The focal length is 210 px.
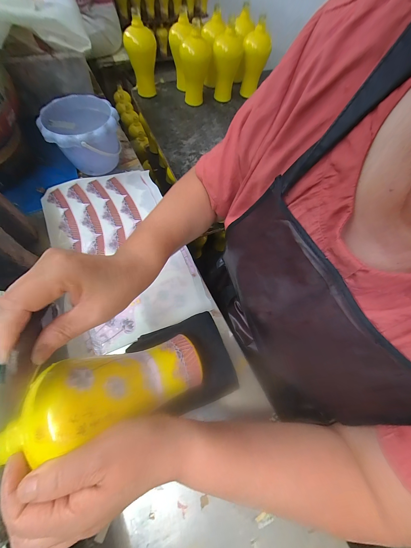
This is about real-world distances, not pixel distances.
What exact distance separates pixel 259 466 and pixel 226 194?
0.31 meters

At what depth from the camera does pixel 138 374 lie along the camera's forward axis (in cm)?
22.2

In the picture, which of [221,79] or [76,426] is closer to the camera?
[76,426]

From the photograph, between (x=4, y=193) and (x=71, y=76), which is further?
(x=71, y=76)

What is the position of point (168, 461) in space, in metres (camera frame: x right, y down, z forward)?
(-0.031, 0.158, 0.178)

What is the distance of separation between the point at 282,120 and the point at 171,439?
1.024ft

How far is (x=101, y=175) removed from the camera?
0.54 meters

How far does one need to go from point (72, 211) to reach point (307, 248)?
487 millimetres

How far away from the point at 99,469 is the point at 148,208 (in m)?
0.46

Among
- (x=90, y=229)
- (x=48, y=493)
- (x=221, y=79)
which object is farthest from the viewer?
(x=221, y=79)

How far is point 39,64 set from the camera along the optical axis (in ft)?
1.62

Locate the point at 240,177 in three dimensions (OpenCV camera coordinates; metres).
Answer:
(0.043, -0.118, 0.258)

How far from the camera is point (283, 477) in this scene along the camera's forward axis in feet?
0.64

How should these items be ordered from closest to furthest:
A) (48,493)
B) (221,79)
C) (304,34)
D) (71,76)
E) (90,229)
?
(48,493)
(304,34)
(90,229)
(71,76)
(221,79)

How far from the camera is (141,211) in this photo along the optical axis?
0.49 meters

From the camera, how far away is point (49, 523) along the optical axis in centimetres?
14.7

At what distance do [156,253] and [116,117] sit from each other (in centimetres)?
40.9

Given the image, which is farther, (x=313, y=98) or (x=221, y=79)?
(x=221, y=79)

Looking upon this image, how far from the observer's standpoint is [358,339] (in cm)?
18.1

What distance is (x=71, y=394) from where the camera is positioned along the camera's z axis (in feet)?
0.60

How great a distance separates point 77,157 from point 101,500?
1.881ft

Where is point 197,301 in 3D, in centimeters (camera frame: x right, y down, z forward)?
(-1.5, 5.2, 40.3)

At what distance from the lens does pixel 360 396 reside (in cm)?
20.4
